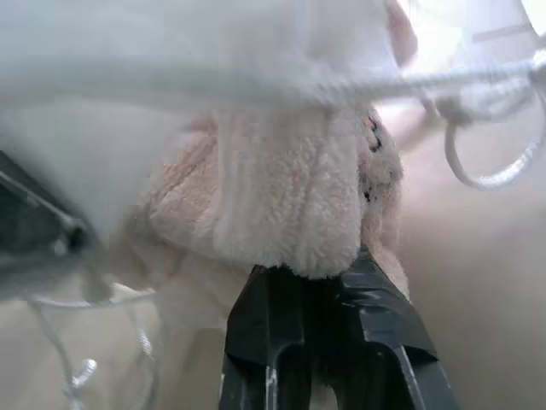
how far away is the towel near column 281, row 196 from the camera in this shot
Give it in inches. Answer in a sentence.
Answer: From where the picture was taken, the towel near column 281, row 196 is about 2.4 in away.
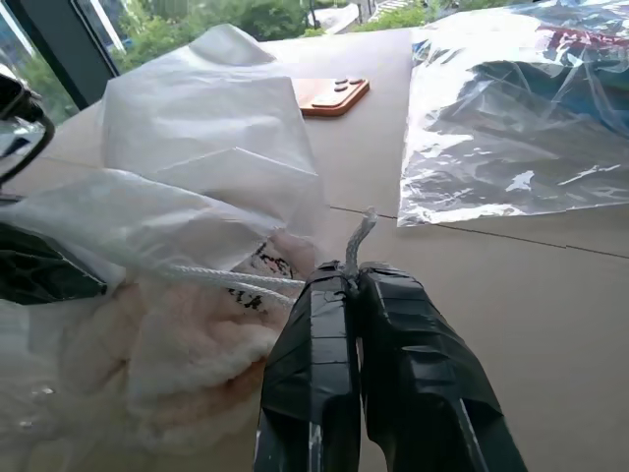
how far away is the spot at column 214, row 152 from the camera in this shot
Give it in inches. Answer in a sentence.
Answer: From where the picture was taken, the spot at column 214, row 152 is about 6.3 in away.
